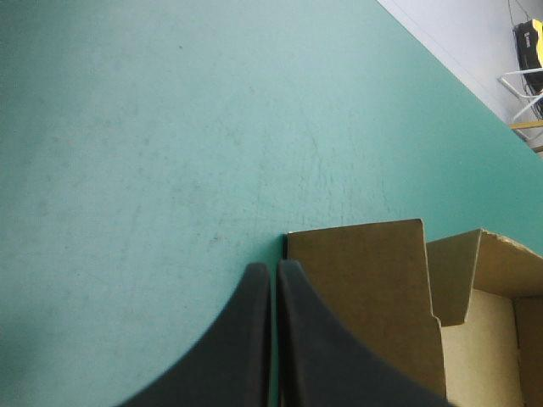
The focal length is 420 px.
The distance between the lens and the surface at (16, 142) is 22.2 cm.
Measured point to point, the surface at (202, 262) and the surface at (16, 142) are 12.5 cm apart.
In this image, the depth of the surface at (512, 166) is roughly 70.4 cm.
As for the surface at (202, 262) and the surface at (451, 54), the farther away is the surface at (451, 54).
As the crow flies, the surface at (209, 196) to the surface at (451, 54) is 268.1 cm.
